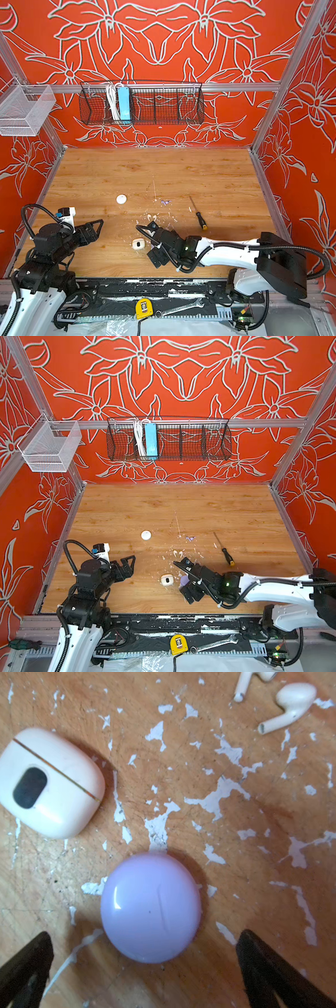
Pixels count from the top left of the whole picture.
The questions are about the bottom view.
**Question:** In the left-right direction, how far is the white case at 48,783 from the fingers?
**Answer:** 1.7 inches left.

**Question:** How far are you from the shut lavender case at 150,908? Measure from the fingertips.
**Answer:** Around 0.6 inches to the shut lavender case at 150,908.

**Question:** What is the forward (approach-axis) distance from the jaw tips to the white case at 48,783?
**Answer:** Approx. 1.1 inches.

